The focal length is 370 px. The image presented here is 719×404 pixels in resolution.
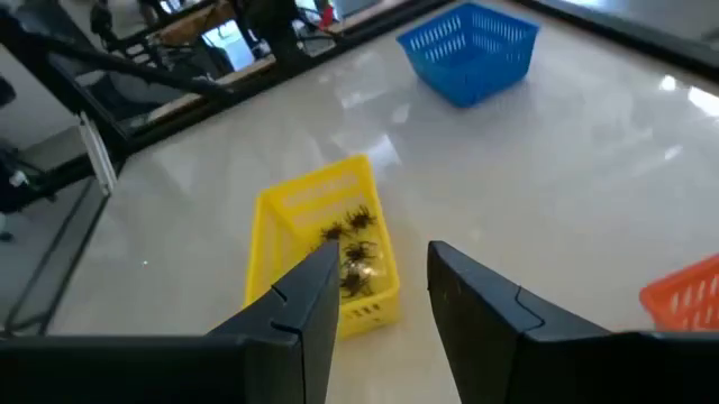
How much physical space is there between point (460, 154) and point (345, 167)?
11.8 centimetres

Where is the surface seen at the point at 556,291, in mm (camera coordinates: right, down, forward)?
(133, 61, 242)

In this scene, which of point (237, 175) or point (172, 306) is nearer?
point (172, 306)

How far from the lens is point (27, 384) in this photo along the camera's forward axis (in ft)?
0.111

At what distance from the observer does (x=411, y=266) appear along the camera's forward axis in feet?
0.973

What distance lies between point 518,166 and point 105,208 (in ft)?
2.024

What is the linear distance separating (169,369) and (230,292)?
1.123 feet

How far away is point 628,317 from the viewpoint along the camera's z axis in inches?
8.54

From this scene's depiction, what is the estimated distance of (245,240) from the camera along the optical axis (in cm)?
39.6

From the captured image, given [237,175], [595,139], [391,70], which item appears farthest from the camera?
[391,70]

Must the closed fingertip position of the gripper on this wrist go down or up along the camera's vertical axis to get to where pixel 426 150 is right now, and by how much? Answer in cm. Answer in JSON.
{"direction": "up", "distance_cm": 7.0}

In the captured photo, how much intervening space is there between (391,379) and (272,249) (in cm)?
14.6

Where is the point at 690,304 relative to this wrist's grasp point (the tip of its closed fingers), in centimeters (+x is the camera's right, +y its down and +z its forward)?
(15.7, 3.4, 7.2)

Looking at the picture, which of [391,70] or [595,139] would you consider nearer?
[595,139]

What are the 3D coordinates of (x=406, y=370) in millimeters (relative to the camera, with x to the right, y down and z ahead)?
(32, 115, 243)

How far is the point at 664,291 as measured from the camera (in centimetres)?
17.3

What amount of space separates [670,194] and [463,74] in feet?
0.705

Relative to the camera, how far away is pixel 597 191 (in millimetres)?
280

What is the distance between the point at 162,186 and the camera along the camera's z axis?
559 millimetres

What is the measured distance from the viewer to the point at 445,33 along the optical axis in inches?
19.54

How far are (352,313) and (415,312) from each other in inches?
2.08

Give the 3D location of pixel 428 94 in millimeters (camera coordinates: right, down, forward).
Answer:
(89, -132, 458)

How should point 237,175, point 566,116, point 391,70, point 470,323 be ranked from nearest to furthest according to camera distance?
point 470,323, point 566,116, point 237,175, point 391,70

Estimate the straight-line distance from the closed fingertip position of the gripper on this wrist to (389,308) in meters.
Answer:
0.150

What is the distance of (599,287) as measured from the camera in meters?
0.234

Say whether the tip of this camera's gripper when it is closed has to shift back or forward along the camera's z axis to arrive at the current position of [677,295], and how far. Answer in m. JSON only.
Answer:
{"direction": "forward", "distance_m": 0.067}
